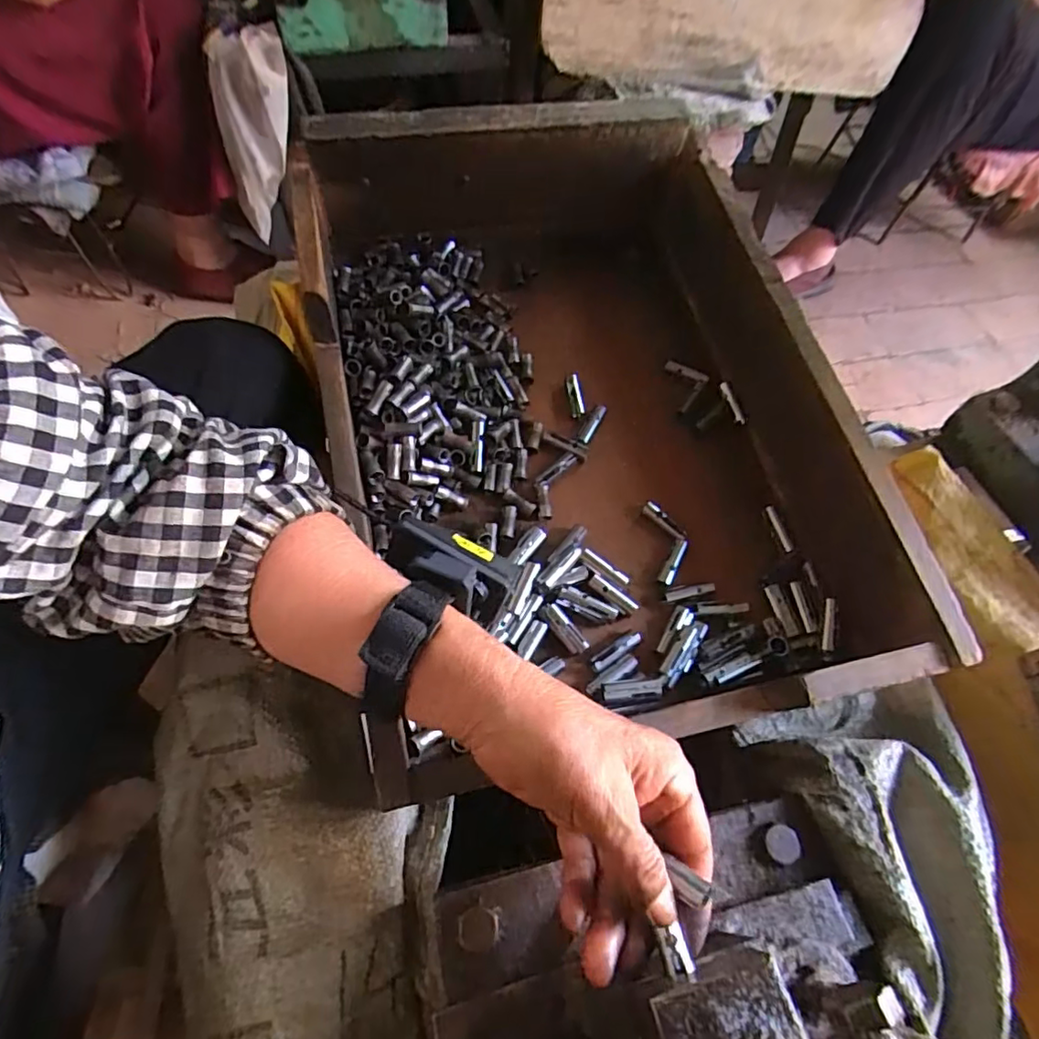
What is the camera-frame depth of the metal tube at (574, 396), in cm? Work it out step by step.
Opposite edges: (569, 374), (580, 418)
Real span across the view ≈ 3.7 cm
Apparent span = √((580 - 569)² + (418 - 374)²) = 45 px
Focal length ≈ 590 px
Distance = focal length × real span / apparent span = 590 × 3.7 / 45 = 48.5 cm
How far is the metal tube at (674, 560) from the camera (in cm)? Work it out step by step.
Opposite edges: (684, 539), (662, 586)
Real span across the view ≈ 3.7 cm
Apparent span = √((684 - 662)² + (586 - 539)²) = 52 px
Distance = focal length × real span / apparent span = 590 × 3.7 / 52 = 42.0 cm
